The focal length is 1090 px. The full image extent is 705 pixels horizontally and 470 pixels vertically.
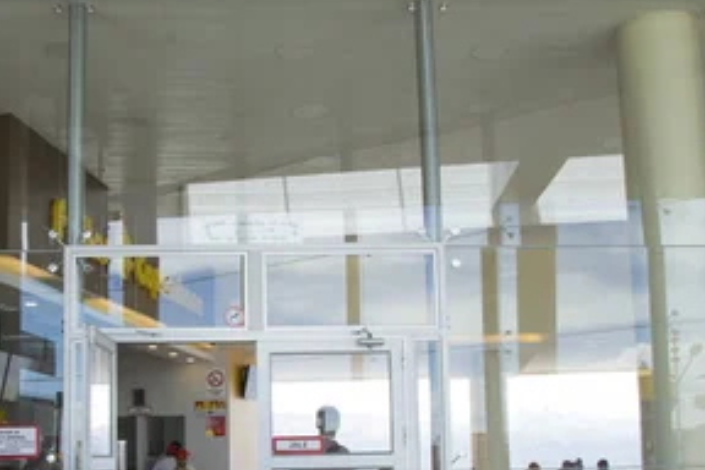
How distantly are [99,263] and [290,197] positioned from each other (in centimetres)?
133

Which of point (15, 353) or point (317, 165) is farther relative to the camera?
point (317, 165)

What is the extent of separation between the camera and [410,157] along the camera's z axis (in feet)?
22.5

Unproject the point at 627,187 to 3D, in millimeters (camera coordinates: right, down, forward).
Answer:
(1660, -278, 6975)

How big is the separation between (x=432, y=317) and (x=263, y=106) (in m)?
2.11

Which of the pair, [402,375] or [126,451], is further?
[126,451]

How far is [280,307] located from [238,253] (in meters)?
0.40

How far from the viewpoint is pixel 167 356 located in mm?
16168

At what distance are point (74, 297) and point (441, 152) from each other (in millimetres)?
2382

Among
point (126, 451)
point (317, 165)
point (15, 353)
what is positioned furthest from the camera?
point (126, 451)

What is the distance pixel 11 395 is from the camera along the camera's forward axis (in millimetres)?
5912

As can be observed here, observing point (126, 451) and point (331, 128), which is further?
point (126, 451)

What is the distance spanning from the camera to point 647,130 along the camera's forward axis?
23.2ft

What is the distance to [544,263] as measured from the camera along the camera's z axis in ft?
22.0

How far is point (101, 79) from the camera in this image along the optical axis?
22.5ft

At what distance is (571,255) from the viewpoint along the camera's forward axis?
6.75m

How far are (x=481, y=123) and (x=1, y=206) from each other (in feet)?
9.92

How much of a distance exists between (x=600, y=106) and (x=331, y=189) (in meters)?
1.84

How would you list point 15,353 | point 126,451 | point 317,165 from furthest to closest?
point 126,451
point 317,165
point 15,353

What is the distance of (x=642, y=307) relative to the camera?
22.1 ft

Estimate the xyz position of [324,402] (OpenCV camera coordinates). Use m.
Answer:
(-0.16, 0.93, 6.05)

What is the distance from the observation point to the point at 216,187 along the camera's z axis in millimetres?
6841

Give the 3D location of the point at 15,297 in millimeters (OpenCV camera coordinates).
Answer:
(-1935, 351, 6112)
